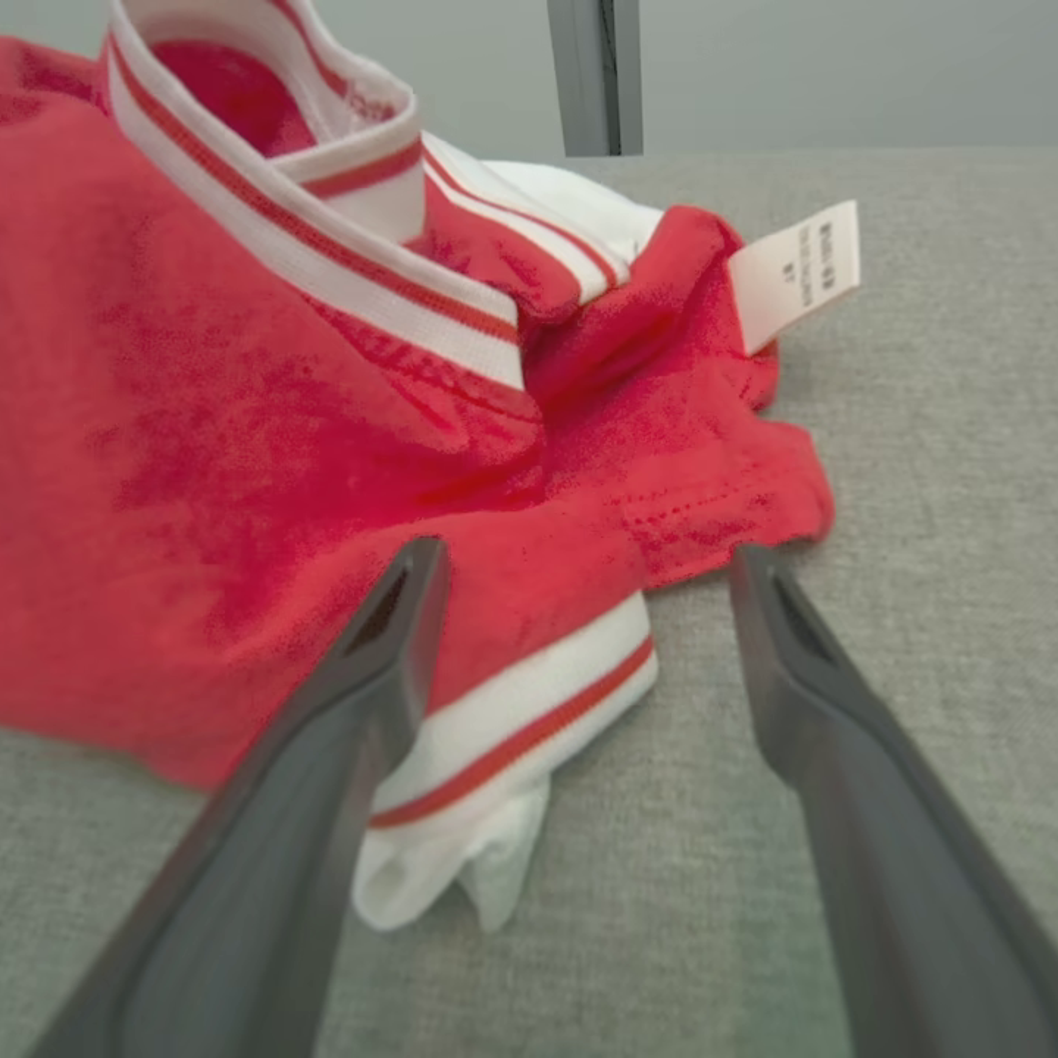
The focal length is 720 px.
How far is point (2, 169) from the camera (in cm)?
9.3
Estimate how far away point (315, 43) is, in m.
0.12
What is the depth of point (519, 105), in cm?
54.7
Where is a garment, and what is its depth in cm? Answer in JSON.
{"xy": [134, 335], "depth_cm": 9.7}
